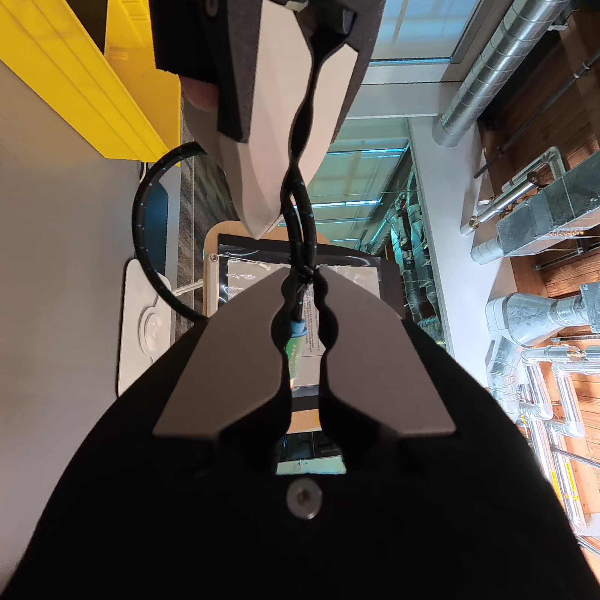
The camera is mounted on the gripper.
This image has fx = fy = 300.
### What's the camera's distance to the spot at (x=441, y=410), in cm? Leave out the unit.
6.9

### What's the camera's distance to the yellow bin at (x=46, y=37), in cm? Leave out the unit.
25.7

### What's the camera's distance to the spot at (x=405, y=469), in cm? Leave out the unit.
6.1

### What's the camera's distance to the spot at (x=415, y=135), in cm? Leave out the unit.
321.0

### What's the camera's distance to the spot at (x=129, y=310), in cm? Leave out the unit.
47.7

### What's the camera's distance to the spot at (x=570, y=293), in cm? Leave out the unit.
265.3

